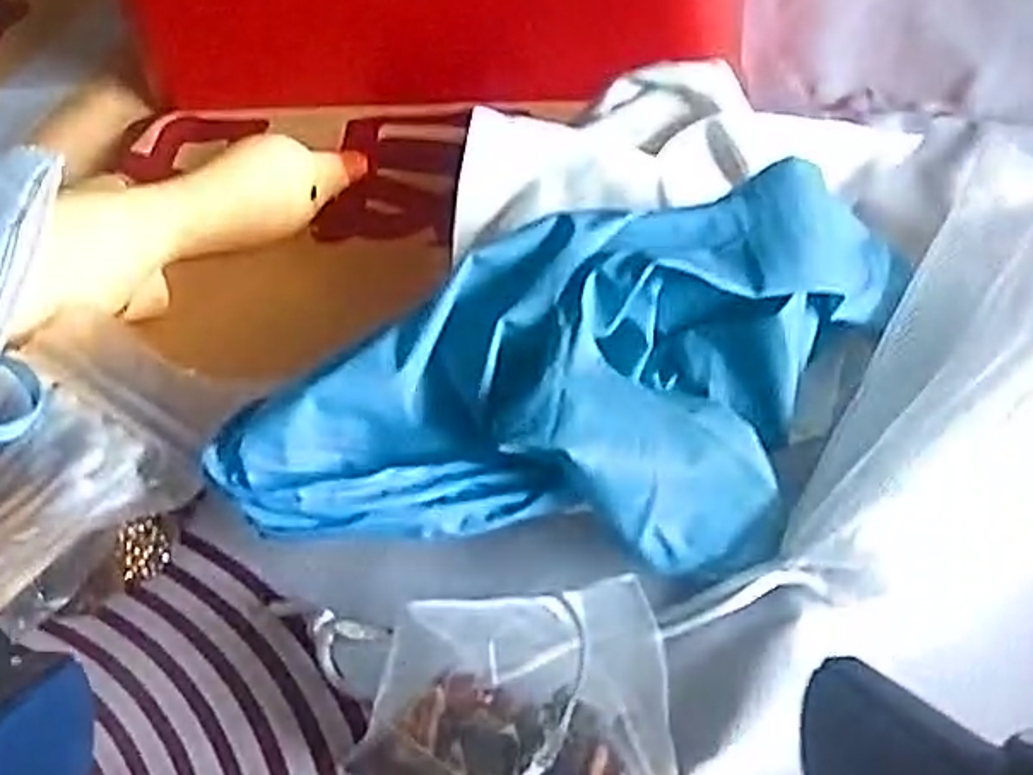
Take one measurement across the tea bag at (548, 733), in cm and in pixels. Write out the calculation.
Physical size ≈ 5.0 cm
Edge pixels: (356, 752), (671, 721)
Apparent size = √((671 − 356)² + (752 − 721)²) = 317 px
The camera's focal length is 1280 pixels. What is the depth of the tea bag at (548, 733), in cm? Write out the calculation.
Distance = focal length × physical size / apparent size = 1280 × 5.0 / 317 = 20.2 cm
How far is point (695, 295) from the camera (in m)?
0.220
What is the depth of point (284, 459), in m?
0.222
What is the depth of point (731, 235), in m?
0.224
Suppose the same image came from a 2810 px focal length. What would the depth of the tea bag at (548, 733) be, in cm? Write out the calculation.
Distance = focal length × physical size / apparent size = 2810 × 5.0 / 317 = 44.3 cm
